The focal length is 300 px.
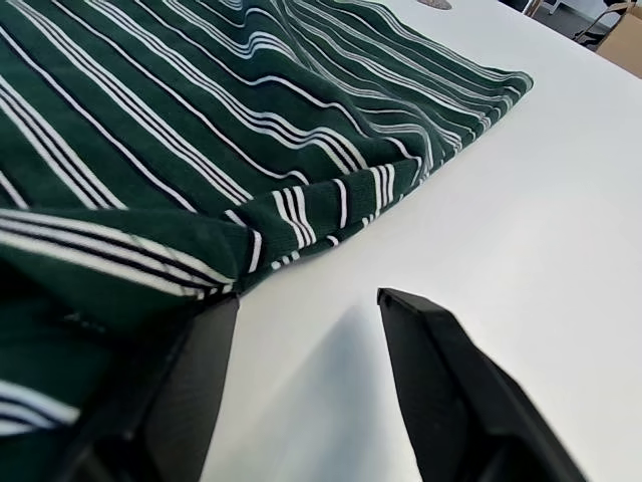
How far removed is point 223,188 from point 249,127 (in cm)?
4.2

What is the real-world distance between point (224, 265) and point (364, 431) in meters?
0.070

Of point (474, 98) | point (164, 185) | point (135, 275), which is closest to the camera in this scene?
point (135, 275)

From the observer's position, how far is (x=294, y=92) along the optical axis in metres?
0.155

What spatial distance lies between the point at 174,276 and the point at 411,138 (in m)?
0.134

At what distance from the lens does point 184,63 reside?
0.546 ft

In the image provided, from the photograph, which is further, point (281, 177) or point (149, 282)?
point (281, 177)

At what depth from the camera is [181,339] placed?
6.5cm

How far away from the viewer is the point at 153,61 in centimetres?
16.2

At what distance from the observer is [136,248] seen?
7.8 centimetres

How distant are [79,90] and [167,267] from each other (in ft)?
0.397

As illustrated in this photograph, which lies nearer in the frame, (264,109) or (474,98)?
(264,109)

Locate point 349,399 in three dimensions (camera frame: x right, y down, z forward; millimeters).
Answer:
(11, 47, 104)

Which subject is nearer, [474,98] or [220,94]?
[220,94]

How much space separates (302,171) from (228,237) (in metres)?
0.059

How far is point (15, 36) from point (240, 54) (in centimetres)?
11.5

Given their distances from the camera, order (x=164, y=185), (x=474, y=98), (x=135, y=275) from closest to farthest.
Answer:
(x=135, y=275)
(x=164, y=185)
(x=474, y=98)

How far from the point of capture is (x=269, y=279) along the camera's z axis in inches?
4.70

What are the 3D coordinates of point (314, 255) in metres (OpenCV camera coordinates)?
(-0.002, -0.002, 0.130)

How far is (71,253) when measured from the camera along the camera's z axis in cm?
7.5

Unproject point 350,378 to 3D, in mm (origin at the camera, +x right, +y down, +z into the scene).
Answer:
(11, 41, 107)

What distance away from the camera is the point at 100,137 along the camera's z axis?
12.8 cm

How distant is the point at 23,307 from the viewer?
0.085 meters
